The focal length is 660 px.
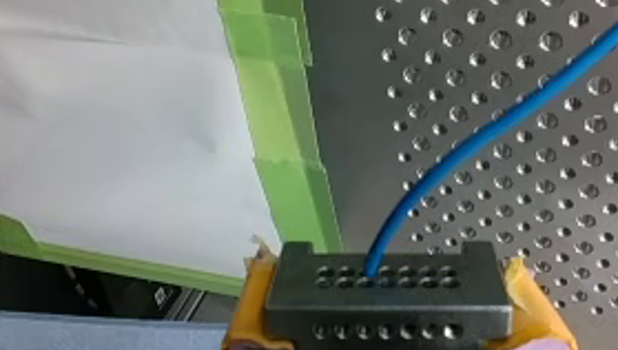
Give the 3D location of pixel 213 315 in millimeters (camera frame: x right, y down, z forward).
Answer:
(-149, 222, 1066)

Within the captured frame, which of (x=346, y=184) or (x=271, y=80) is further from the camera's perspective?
(x=346, y=184)

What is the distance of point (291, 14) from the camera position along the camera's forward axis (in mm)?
306

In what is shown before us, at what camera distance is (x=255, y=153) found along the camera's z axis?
15.03 inches

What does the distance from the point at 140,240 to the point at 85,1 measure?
196 millimetres

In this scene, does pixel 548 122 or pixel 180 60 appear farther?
pixel 180 60

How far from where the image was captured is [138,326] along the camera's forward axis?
0.51 m

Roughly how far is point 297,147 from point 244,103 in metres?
0.04

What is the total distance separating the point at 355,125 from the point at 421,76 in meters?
0.05

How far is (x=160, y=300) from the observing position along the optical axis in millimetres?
1031

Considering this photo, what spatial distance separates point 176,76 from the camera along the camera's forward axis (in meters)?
0.37

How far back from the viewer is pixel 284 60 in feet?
1.07

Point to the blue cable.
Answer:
(570, 71)

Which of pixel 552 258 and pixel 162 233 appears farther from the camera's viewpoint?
pixel 162 233

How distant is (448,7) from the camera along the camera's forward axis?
27.2 cm

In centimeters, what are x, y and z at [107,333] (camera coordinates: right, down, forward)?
(-15.1, 12.0, 52.1)

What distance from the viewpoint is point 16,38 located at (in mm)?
406

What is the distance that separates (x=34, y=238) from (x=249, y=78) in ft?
1.00
